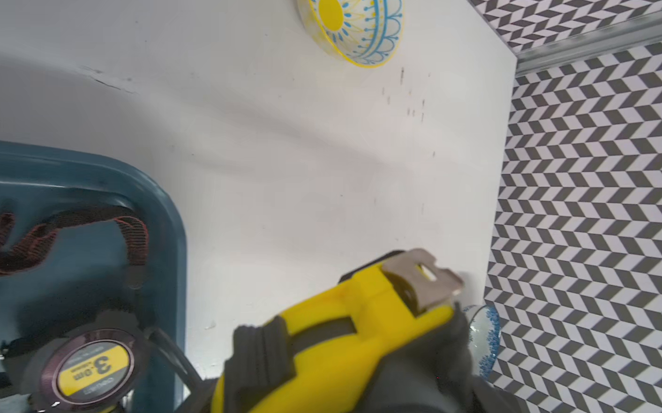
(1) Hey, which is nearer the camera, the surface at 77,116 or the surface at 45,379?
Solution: surface at 45,379
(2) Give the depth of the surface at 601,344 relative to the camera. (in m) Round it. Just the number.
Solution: 0.57
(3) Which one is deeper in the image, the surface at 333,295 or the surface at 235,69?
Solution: surface at 235,69
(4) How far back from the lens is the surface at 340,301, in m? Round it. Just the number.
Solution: 0.09
